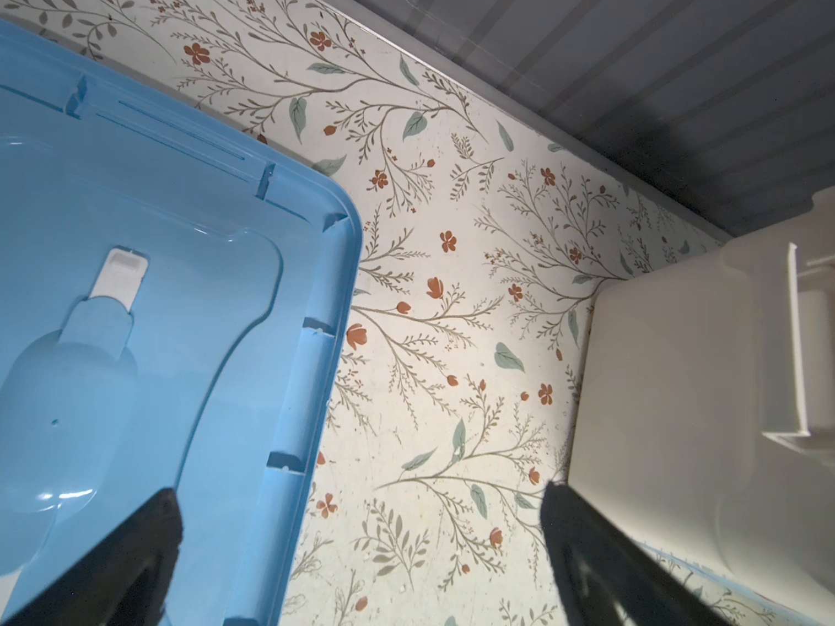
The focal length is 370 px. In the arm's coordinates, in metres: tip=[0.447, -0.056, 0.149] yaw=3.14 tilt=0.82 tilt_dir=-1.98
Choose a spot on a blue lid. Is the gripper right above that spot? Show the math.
Blue lid: pixel (28, 401)
Spot straight below the gripper: (269, 454)
Gap right in the picture ≈ -0.111 m
Gap up in the picture ≈ 0.027 m
Picture right, in the arm's axes = (cos(yaw), sin(yaw)) = (cos(3.14), sin(3.14)) = (-1.000, 0.002)
Picture up, in the arm's axes = (-sin(yaw), cos(yaw)) = (-0.002, -1.000)
Move = gap right * picture right + gap up * picture up = -0.111 * (-1.000, 0.002) + 0.027 * (-0.002, -1.000) = (0.111, -0.027) m
Goal = tip + move = (0.447, -0.056) + (0.111, -0.027) = (0.558, -0.083) m
Distance to move = sqrt(0.111^2 + (-0.027)^2) = 0.114 m
Lined up (within 0.02 m)? 0.114 >= 0.02, so no
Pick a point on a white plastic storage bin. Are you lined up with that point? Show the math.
White plastic storage bin: pixel (731, 457)
Spot straight below the gripper: (269, 454)
Gap right in the picture ≈ 0.233 m
Gap up in the picture ≈ -0.003 m
Picture right, in the arm's axes = (cos(yaw), sin(yaw)) = (cos(3.14), sin(3.14)) = (-1.000, 0.002)
Picture up, in the arm's axes = (-sin(yaw), cos(yaw)) = (-0.002, -1.000)
Move = gap right * picture right + gap up * picture up = 0.233 * (-1.000, 0.002) + (-0.003) * (-0.002, -1.000) = (-0.233, 0.003) m
Goal = tip + move = (0.447, -0.056) + (-0.233, 0.003) = (0.214, -0.053) m
Distance to move = sqrt((-0.233)^2 + 0.003^2) = 0.233 m
Lined up (within 0.02 m)? 0.233 >= 0.02, so no
